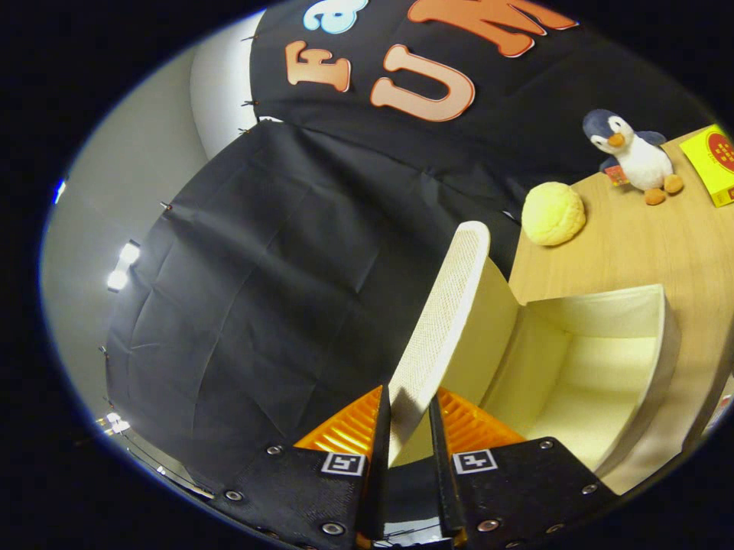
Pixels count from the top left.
Question: distance from camera to the round yellow plush ball located at 554,214 (inches)? Answer in JSON.
Answer: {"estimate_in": 16.0}

Question: which of the spot at pixel 293,186 and the spot at pixel 462,101 does the camera see from farther away
Answer in JSON.
Answer: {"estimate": "spot at pixel 293,186"}

Question: What depth would a depth sensor at the camera report for the spot at pixel 566,374 (inches)? Answer in JSON.
Answer: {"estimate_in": 11.3}

Question: From the camera, how far is the spot at pixel 275,181 (inches)? Answer in JSON.
Answer: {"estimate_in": 36.2}

Question: Tell me how far it is between the spot at pixel 398,228 and the round yellow plush ball located at 554,214. I need it in inches. Answer in JSON.
Answer: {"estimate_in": 24.2}

Question: Next: the spot at pixel 398,228 or the spot at pixel 342,424, which is closer to the camera? Answer in JSON.
Answer: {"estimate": "spot at pixel 342,424"}

Question: What's the z-distance of the spot at pixel 313,251 from the camera (inches)? Answer in JSON.
Answer: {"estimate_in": 34.2}

Question: Please determine how far apart the spot at pixel 293,186 and the spot at pixel 342,424 are. I need it in inches. Answer in JSON.
Answer: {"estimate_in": 39.5}

